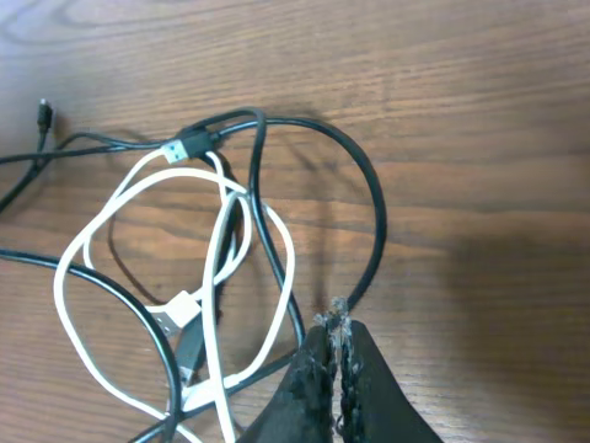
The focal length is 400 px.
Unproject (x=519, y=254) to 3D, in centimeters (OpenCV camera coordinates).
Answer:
(9.9, 1.4, 16.8)

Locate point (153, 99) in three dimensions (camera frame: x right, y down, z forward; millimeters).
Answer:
(-105, -91, 305)

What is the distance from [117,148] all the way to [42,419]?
0.177 m

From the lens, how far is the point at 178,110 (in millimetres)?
289

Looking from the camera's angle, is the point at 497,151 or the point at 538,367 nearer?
the point at 538,367

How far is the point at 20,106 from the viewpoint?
1.227 feet

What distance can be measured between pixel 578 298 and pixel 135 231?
0.245 metres

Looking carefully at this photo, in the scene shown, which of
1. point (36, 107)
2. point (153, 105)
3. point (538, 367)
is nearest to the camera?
point (538, 367)

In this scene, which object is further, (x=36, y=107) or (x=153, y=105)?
(x=36, y=107)

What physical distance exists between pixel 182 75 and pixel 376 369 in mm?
284

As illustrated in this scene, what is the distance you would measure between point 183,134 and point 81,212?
0.099 meters

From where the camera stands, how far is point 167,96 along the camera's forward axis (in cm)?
29.9

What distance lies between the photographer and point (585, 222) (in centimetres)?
16.2

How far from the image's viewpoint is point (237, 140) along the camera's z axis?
0.257m

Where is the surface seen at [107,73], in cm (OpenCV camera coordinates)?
(-15.4, -12.2, 33.9)

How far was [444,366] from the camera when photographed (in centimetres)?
16.6

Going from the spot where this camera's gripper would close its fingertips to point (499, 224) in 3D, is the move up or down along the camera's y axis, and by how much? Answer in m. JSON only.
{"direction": "up", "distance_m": 0.033}

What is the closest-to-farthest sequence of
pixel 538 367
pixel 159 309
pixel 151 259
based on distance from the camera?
pixel 538 367 < pixel 159 309 < pixel 151 259

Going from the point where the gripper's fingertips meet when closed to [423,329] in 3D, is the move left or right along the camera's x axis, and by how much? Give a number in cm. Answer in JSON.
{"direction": "right", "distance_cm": 5.0}

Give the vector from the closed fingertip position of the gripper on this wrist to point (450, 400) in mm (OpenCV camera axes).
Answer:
(57, 40, 66)

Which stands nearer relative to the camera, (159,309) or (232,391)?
(232,391)

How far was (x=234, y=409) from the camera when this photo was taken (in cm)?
19.7

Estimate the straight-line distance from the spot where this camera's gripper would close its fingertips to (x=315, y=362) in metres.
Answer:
0.022

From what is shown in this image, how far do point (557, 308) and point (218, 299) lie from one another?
0.164m

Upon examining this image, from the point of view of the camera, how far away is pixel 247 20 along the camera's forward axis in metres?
0.295

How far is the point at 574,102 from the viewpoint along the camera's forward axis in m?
0.181

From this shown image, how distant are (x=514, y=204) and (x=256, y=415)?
0.156 m
